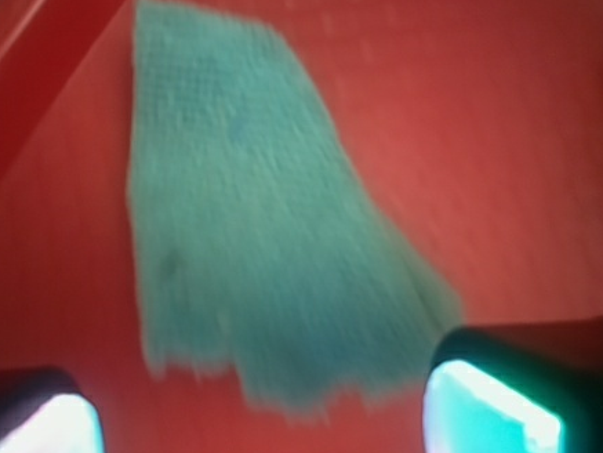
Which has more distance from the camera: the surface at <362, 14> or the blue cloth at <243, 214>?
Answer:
the surface at <362, 14>
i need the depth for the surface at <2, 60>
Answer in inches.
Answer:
approximately 3.5 inches
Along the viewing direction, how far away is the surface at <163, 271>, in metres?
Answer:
approximately 0.088 metres
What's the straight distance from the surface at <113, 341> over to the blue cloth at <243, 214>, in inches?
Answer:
approximately 1.7 inches
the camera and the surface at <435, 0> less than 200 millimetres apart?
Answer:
yes
